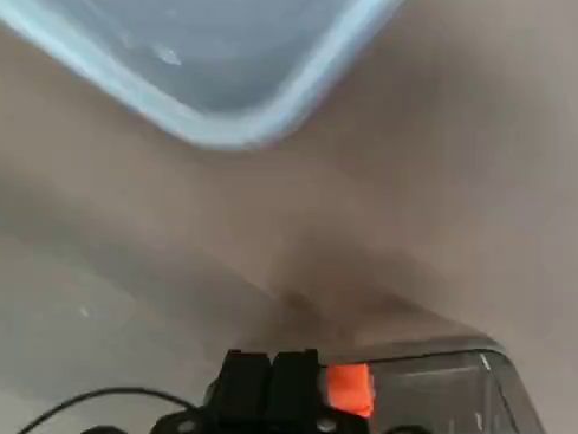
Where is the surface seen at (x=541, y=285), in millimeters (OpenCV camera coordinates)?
(93, 25, 165)

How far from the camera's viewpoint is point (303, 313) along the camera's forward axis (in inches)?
7.09

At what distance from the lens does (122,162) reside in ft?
0.493

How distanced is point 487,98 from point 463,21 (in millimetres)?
23

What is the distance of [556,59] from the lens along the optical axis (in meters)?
0.124

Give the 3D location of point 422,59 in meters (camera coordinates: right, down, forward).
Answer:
(0.037, -0.043, 0.126)

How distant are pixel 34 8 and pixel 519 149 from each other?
0.144 meters

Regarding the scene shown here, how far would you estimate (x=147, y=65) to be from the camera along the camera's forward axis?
0.132 m

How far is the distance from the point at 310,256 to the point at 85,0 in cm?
10.3

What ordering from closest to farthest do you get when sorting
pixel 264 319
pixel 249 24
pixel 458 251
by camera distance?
pixel 249 24
pixel 458 251
pixel 264 319

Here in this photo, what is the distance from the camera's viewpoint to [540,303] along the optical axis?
0.169m

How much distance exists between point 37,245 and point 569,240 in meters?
0.191

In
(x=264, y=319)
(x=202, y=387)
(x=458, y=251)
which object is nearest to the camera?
(x=458, y=251)

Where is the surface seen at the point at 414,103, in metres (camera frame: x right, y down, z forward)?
(0.037, -0.033, 0.133)

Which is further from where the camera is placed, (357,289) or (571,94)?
(357,289)

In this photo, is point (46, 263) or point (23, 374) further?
point (23, 374)

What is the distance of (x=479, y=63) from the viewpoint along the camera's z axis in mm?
126

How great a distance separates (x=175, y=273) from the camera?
174 mm

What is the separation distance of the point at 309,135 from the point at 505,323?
109 mm

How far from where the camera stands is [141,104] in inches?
5.39

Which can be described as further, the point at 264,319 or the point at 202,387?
the point at 202,387

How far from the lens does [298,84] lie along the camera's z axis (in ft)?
0.430

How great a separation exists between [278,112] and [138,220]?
0.065 metres
